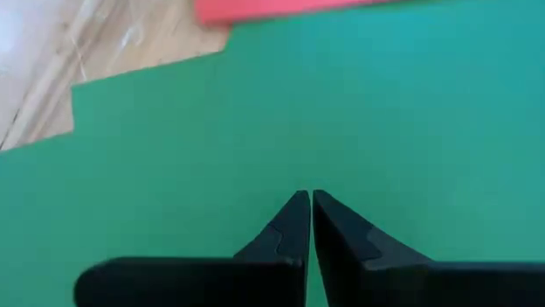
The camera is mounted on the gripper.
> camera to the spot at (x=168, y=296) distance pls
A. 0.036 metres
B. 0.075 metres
A
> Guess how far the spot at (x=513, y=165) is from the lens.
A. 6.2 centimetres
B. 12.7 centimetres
B
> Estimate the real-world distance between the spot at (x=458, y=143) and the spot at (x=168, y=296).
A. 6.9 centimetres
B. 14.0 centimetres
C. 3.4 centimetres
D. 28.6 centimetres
B
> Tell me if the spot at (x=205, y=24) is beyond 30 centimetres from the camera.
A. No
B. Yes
A
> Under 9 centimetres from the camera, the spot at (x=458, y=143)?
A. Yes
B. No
B
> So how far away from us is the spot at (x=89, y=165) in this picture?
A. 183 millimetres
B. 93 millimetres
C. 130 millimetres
C
